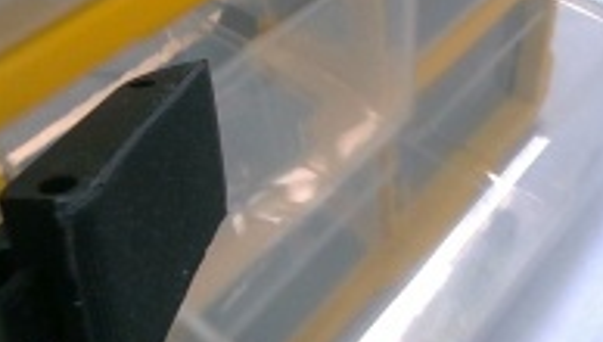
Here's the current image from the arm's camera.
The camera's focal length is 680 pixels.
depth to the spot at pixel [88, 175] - 7.9 cm
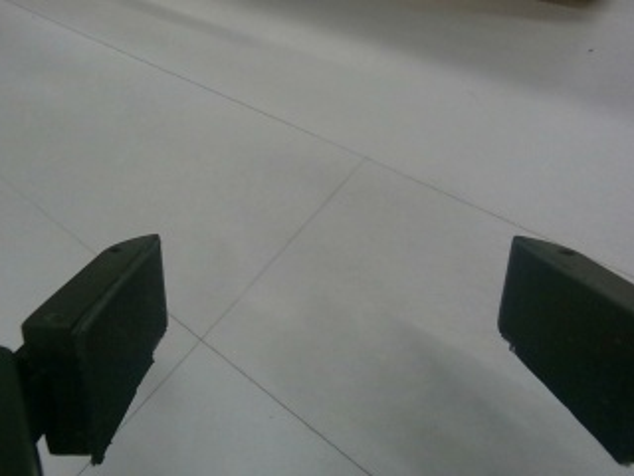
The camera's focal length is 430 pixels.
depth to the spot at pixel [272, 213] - 16.2 cm
